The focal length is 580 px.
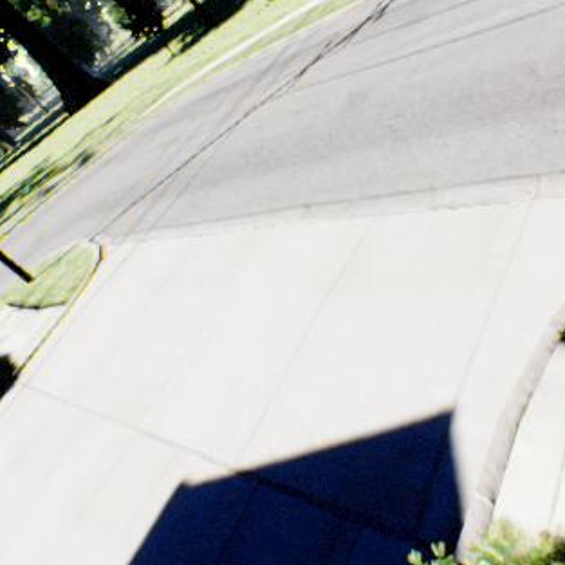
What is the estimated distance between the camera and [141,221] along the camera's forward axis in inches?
541

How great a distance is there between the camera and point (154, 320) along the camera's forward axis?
9251mm

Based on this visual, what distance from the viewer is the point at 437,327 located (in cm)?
510

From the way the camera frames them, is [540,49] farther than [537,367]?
Yes

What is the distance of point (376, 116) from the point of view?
915 cm

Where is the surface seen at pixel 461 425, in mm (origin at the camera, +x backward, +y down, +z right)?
(-4353, 999, 1317)

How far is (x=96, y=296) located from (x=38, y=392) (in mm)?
2084

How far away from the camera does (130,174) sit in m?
18.3

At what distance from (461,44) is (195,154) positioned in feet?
26.3

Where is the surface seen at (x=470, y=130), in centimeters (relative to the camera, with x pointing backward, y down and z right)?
(-692, -193, 239)

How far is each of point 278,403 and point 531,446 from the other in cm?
270

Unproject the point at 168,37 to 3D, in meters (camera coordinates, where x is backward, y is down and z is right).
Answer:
(-53.96, -23.90, -11.01)

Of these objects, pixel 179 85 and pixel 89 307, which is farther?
pixel 179 85

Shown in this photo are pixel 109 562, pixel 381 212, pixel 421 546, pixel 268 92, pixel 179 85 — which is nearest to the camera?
pixel 421 546

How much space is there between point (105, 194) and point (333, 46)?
875cm

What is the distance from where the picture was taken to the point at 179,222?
38.8ft

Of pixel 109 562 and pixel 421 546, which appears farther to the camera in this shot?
pixel 109 562

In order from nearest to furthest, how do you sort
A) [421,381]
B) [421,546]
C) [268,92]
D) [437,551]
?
[437,551] < [421,546] < [421,381] < [268,92]

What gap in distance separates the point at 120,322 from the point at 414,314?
609cm

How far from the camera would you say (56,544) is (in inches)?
277

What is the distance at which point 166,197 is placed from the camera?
1379 centimetres

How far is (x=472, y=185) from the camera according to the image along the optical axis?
20.2ft

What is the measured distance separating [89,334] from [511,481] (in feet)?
27.4
